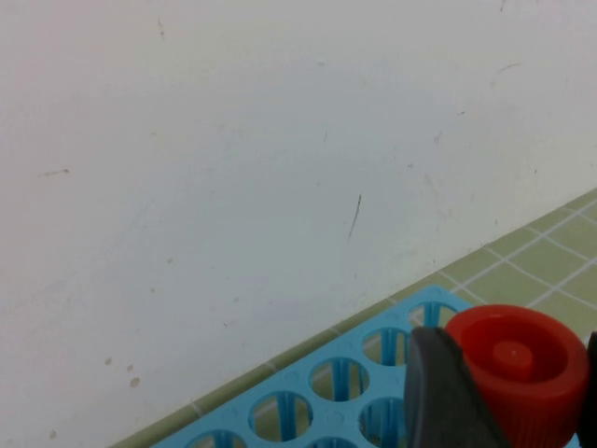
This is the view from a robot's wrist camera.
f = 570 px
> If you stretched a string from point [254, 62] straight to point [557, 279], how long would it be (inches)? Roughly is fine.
Looks like 11 in.
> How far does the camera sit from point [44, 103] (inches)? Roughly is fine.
Depth: 8 in.
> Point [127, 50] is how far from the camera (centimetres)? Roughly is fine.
Approximately 22 cm.
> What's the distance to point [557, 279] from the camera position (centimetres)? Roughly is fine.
42 cm or so.
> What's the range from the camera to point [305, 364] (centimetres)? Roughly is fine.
30 cm or so.
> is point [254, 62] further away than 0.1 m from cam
yes
